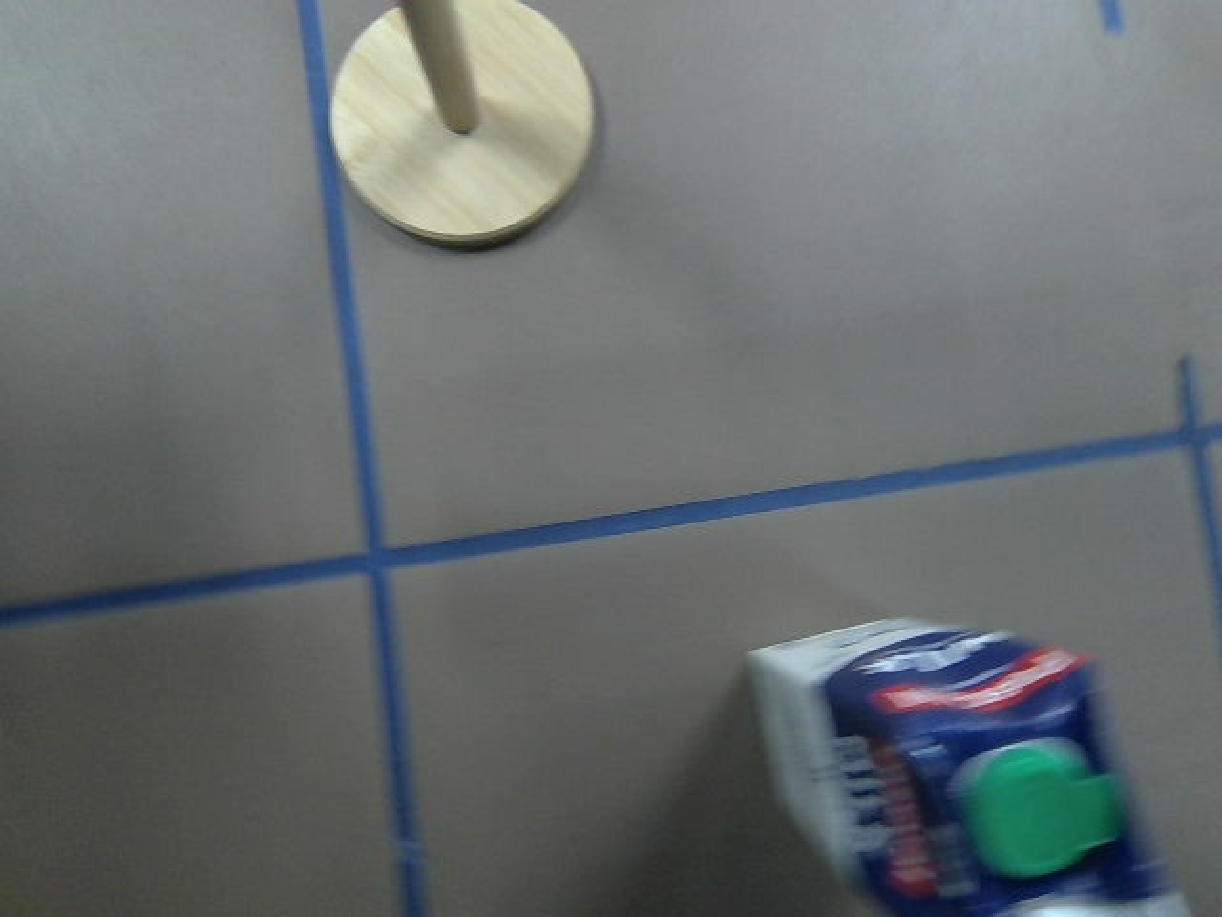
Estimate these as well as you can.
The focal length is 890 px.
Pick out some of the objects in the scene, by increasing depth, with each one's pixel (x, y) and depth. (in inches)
blue and white carton: [944, 770]; 9.4 in
wooden paper towel holder: [459, 123]; 16.5 in

